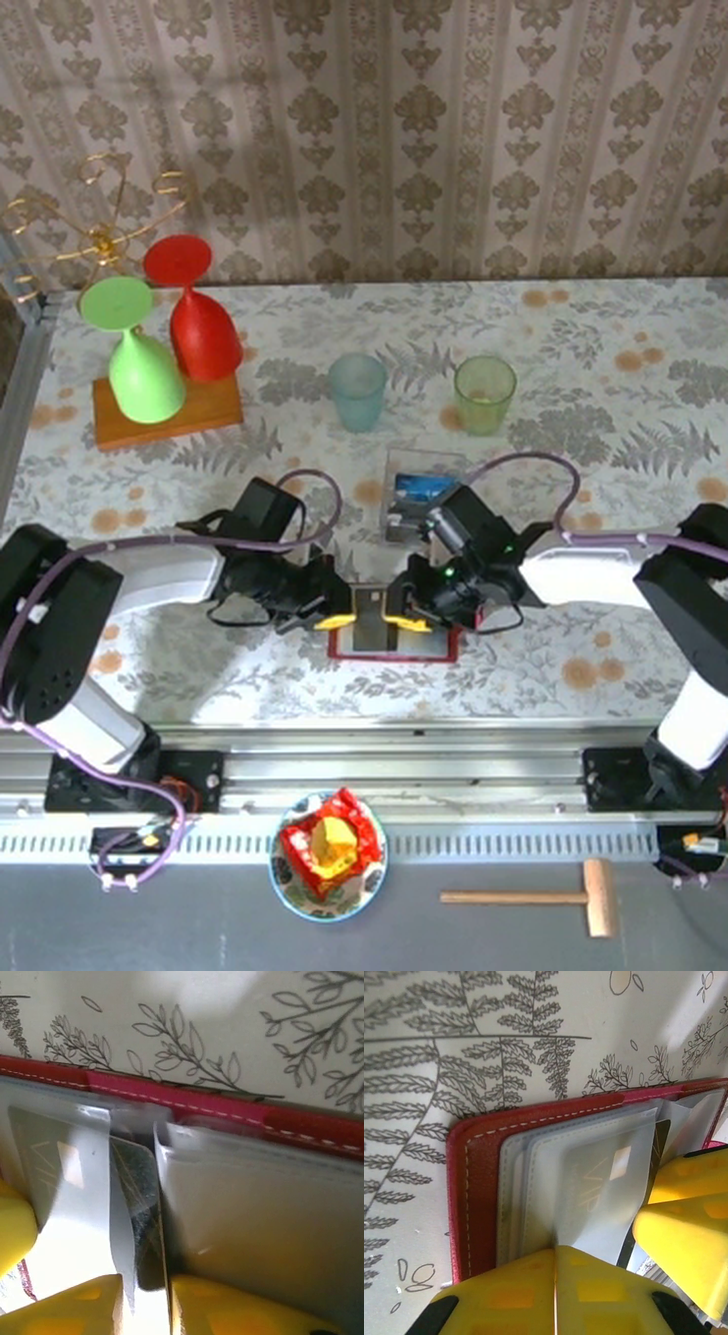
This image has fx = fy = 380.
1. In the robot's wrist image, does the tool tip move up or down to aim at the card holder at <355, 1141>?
Nudge it up.
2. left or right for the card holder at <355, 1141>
That's right.
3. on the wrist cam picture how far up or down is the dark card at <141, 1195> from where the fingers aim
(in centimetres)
Jog 2.8 cm up.
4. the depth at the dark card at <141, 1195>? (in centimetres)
Somewhere near 8.1 cm.
